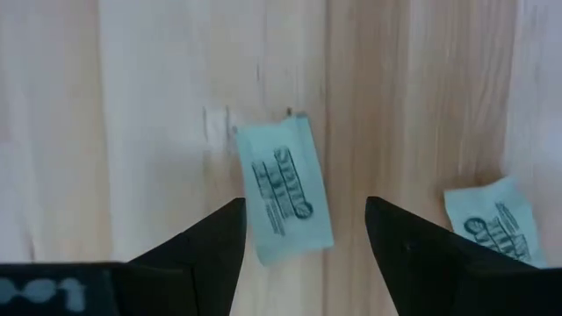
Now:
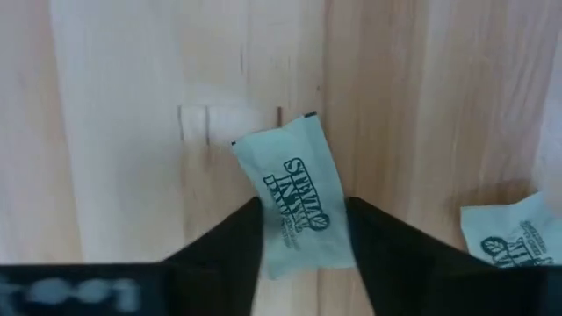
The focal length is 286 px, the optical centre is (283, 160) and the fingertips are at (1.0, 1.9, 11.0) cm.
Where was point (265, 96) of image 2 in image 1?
[278, 99]
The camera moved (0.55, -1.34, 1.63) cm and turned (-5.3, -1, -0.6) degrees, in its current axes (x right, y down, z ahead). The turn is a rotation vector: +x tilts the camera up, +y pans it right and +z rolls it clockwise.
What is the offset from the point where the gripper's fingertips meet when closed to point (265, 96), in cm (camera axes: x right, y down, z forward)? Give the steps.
In image 1: (278, 99)
Lens distortion: small
With the camera's turn undone = (278, 99) rotated by (5.3, 1, 0.6) degrees = (284, 71)
Shift in y = 71 − 96 = -25 px
Pixels from centre = 71 − 160 = -89 px
Depth = (focal length × move down − pixels from centre × move ahead) / shift = (286 × (-1.34) − (-89) × 1.63) / (-25) = (-383.24 − (-145.07)) / (-25) = -238.17 / (-25) = 9.5 cm
Right of the camera = (x − centre x) × depth / focal length = (265 − 283) × 9.5 / 286 = -0.6 cm
Down from the camera = (y − centre y) × depth / focal length = (96 − 160) × 9.5 / 286 = -2.1 cm
From the fingertips = (right, down, depth) − fingertips = (-0.6, -2.1, 9.5) − (1.0, 1.9, 11.0) = (-1.6, -4.0, -1.5) cm
Between the fingers? no
